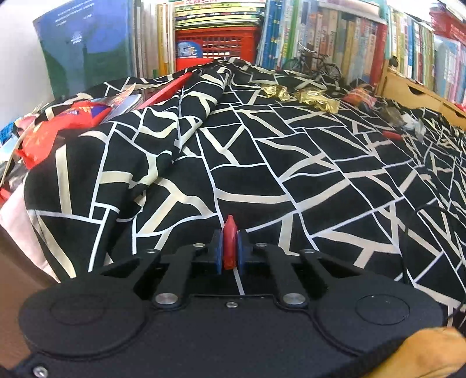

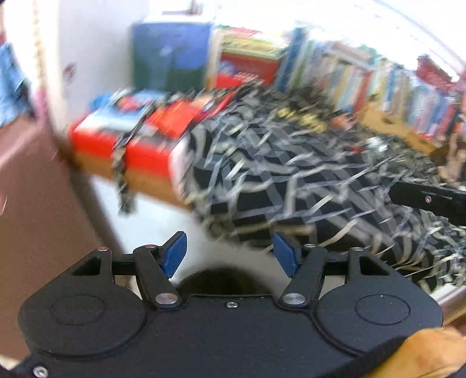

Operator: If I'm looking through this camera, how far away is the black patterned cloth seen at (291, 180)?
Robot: 41.2 cm
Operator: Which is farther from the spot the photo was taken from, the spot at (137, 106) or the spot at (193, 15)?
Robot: the spot at (193, 15)
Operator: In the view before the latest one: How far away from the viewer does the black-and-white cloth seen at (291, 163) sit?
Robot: 24.0 cm
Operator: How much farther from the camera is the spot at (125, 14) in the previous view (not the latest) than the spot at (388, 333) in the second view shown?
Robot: 19.0 cm
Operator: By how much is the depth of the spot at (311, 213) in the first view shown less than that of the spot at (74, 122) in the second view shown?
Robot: 18.6 cm
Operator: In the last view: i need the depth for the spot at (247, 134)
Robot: 51.2 cm
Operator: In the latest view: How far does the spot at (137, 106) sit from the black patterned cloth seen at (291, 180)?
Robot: 35.9 cm
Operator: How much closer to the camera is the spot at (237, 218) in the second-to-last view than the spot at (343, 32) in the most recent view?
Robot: 56.6 cm
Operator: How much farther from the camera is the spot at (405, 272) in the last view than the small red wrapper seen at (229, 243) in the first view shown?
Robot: 19.2 cm
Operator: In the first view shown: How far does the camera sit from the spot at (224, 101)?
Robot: 37.1 cm
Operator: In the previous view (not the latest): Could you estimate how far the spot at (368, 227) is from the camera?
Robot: 17.5 cm
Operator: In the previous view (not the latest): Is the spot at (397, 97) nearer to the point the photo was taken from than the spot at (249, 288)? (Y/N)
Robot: N
